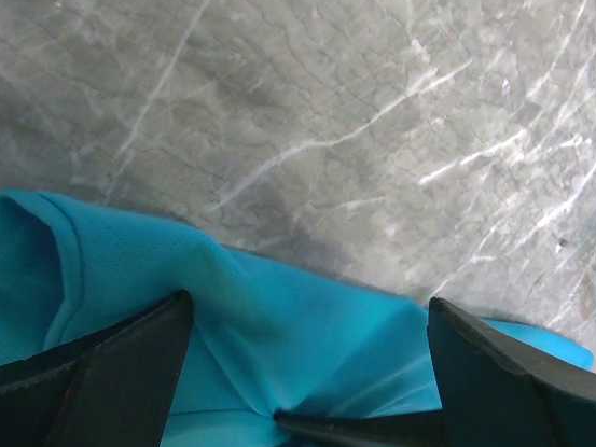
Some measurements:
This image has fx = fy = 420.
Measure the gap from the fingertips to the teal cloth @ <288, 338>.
around 3.7 cm
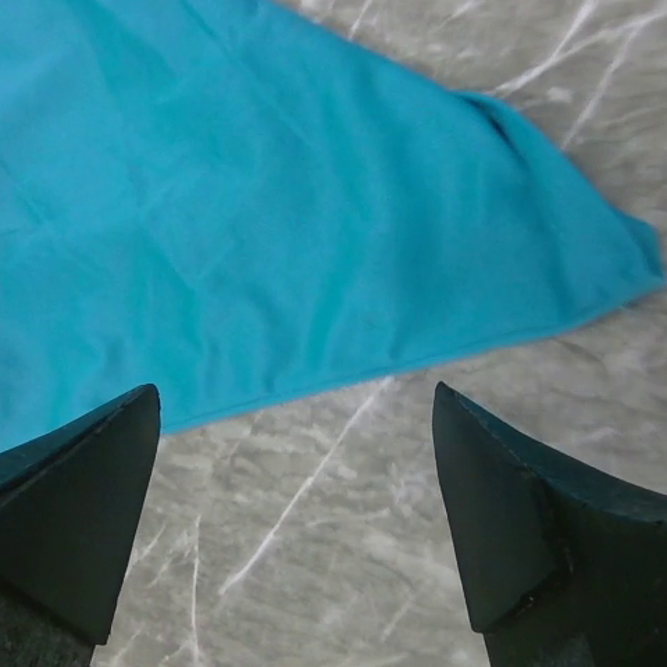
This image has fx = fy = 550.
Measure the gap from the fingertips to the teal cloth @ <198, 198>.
around 14.5 cm
